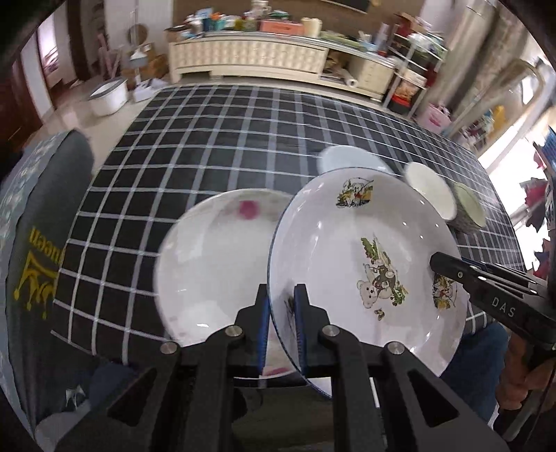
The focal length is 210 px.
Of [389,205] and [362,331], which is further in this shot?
[389,205]

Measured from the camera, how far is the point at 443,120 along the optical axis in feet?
4.009

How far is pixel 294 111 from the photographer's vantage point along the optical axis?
1.251ft

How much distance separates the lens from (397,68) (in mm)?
1106

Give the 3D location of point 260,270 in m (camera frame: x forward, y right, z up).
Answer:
(0.201, -0.020, -0.036)

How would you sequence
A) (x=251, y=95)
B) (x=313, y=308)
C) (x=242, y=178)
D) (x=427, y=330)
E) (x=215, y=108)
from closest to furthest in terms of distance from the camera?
(x=313, y=308)
(x=427, y=330)
(x=242, y=178)
(x=215, y=108)
(x=251, y=95)

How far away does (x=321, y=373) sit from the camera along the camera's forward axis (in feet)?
0.207

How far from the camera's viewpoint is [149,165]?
10.46 inches

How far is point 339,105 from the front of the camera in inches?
16.84

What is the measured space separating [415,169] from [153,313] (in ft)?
1.337

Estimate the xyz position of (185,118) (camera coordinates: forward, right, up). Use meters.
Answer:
(0.327, -0.179, 0.214)

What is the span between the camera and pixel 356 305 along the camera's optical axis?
5.30 inches

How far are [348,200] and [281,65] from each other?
5.088ft

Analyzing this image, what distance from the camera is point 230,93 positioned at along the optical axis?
15.26 inches

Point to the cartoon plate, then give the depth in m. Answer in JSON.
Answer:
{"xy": [365, 250], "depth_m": 0.151}

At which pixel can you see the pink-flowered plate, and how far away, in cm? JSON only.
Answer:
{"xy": [215, 264], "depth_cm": 19.8}

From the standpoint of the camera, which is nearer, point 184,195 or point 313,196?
point 313,196

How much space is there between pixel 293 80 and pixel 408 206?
5.193 feet

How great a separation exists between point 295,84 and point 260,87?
1188 millimetres

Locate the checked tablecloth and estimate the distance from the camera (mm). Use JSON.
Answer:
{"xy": [215, 139], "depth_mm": 307}
